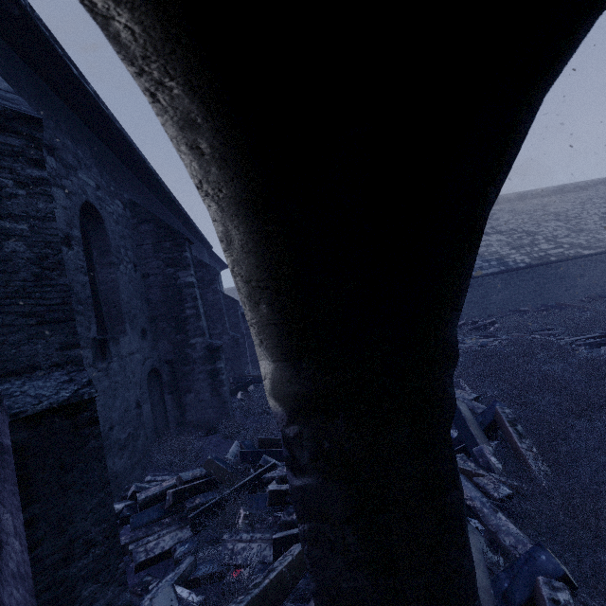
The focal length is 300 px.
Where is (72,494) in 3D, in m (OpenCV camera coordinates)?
(-1.98, 1.65, 2.60)

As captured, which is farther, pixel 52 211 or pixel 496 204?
pixel 496 204

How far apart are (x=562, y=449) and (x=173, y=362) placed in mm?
7435

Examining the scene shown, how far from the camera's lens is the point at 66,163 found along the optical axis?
17.5ft

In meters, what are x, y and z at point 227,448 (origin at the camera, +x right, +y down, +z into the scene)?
(-1.62, 3.13, 6.52)

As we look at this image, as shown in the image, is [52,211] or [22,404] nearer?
[22,404]

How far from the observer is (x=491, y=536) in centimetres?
257

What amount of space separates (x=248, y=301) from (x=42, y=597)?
124 inches

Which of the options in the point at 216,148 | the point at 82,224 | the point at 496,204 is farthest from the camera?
the point at 496,204

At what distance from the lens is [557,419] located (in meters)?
4.20

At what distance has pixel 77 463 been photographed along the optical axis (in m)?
2.67

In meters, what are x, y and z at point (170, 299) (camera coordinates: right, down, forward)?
(-3.33, -0.08, 7.64)

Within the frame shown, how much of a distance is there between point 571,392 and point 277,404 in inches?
235

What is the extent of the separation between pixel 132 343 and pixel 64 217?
2685mm

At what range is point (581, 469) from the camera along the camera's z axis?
3.14 meters

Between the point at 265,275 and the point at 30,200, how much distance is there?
3315mm

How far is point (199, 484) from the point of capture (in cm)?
426

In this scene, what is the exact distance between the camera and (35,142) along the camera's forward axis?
3.08 metres

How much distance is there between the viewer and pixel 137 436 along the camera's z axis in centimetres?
590

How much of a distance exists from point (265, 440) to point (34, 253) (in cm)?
409

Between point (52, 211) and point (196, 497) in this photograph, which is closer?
point (52, 211)

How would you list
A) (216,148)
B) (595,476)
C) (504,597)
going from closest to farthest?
1. (216,148)
2. (504,597)
3. (595,476)

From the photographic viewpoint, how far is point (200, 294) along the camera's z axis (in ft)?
26.6
